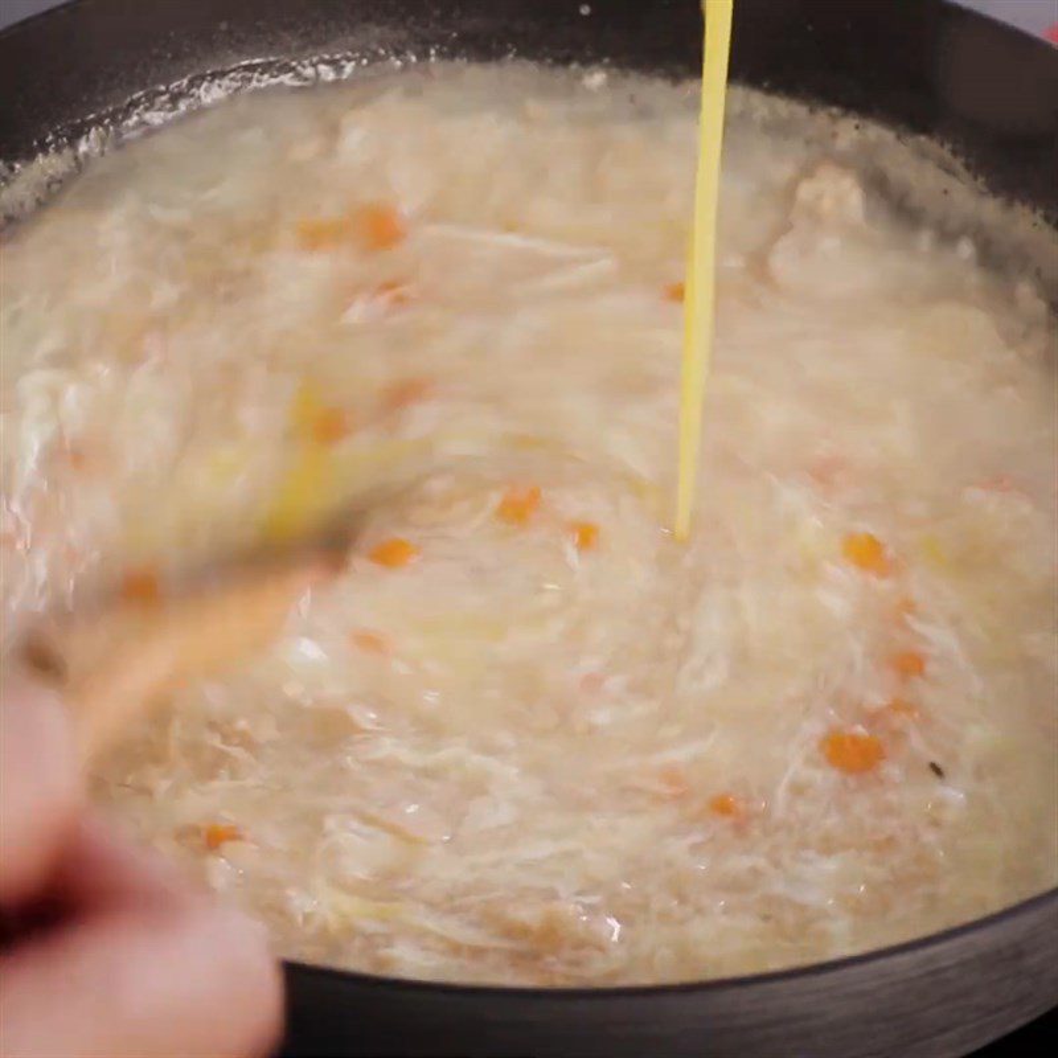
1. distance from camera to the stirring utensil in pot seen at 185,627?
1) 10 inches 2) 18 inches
2)
